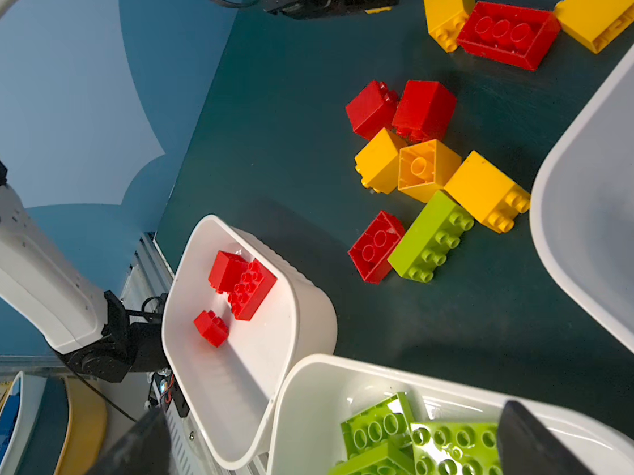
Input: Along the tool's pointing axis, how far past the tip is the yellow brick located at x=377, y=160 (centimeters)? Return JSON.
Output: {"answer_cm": 24.7}
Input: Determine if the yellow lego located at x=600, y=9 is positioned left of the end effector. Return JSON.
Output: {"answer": false}
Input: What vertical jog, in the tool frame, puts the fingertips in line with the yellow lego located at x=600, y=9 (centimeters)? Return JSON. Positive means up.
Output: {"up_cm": 8.4}
